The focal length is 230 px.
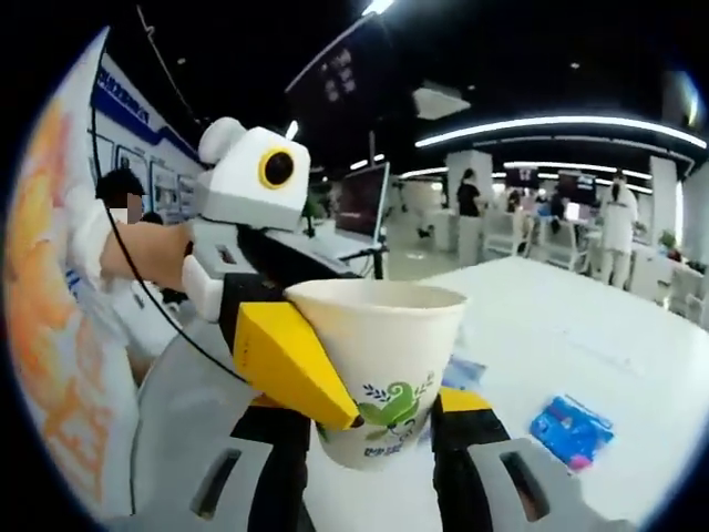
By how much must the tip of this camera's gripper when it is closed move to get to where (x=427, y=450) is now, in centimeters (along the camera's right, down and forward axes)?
(6.3, 15.9, 9.4)

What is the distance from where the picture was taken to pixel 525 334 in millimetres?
424

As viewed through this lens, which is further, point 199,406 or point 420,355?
point 199,406

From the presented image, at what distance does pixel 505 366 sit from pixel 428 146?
5.298 metres

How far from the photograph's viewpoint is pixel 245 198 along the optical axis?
0.120 m

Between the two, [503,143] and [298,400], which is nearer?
[298,400]

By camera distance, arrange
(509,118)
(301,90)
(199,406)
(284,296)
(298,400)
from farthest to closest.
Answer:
1. (509,118)
2. (301,90)
3. (199,406)
4. (284,296)
5. (298,400)

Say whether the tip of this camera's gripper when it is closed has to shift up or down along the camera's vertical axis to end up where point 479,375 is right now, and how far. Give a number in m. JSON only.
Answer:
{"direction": "down", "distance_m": 0.102}

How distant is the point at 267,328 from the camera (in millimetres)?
62

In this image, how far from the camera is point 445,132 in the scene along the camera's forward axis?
3.910m

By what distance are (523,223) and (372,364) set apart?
3194 mm

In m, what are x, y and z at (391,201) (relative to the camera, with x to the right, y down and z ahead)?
(0.563, -1.662, 5.007)

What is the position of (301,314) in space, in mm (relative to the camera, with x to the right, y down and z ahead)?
(-21, 13, 75)

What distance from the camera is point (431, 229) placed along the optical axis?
435.6 centimetres

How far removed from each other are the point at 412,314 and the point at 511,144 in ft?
18.286

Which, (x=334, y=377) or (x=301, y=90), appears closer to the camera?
(x=334, y=377)

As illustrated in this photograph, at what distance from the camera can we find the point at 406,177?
4912mm

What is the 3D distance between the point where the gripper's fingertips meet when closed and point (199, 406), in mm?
337

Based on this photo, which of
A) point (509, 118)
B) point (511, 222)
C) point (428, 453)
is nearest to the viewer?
point (428, 453)

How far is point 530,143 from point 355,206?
5160 millimetres

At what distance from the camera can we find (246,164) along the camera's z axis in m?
0.111

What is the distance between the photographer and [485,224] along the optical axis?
2.808 metres

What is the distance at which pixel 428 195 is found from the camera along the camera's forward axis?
182.93 inches

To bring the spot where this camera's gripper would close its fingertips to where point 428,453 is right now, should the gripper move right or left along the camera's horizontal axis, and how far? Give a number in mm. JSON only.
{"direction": "right", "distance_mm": 64}

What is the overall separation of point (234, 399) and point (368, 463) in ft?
1.013

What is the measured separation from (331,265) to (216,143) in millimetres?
113

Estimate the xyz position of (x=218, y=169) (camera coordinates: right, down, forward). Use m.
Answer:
(-0.083, -0.060, 0.103)
